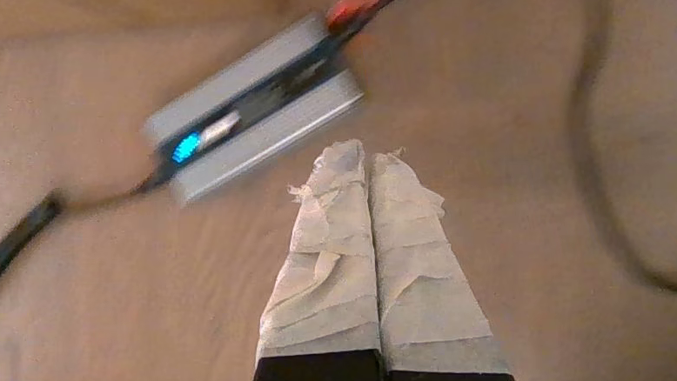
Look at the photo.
**Find the depth of the power box located at column 253, row 106. Give it in centimeters. Return JSON.**
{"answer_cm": 58.5}

**Which is at a greater distance from the camera, pixel column 65, row 307 or pixel column 542, row 82? Return JSON.**
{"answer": "pixel column 65, row 307"}

**Distance of pixel column 478, row 246 from the lens, in centimeters? Return JSON.**
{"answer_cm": 60.4}

**Could you estimate how far pixel column 217, row 84 is from the camera, in centimeters? Return JSON.**
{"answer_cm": 59.3}

